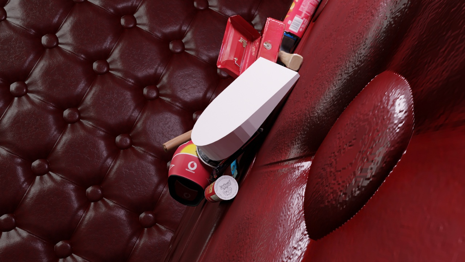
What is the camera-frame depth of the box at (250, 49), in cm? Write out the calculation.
Opposite edges: (221, 44), (281, 44)
Real size across the view ≈ 16.2 cm
Apparent size = 281 - 221 = 60 px
Focal length ≈ 330 px
Distance from the camera = focal length · real size / apparent size = 330 · 16.2 / 60 = 89.1 cm
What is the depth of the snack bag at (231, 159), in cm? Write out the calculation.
Opposite edges: (209, 179), (263, 130)
Real size across the view ≈ 16.8 cm
Apparent size = √((263 - 209)² + (179 - 130)²) = 73 px
Distance from the camera = focal length · real size / apparent size = 330 · 16.8 / 73 = 75.9 cm
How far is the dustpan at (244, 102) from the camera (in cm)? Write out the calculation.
Opposite edges: (283, 66), (201, 151)
Real size across the view ≈ 26.8 cm
Apparent size = √((283 - 201)² + (151 - 66)²) = 118 px
Distance from the camera = focal length · real size / apparent size = 330 · 26.8 / 118 = 74.9 cm
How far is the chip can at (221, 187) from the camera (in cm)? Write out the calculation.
Opposite edges: (205, 189), (238, 189)
Real size across the view ≈ 8.0 cm
Apparent size = 238 - 205 = 33 px
Distance from the camera = focal length · real size / apparent size = 330 · 8.0 / 33 = 80.0 cm
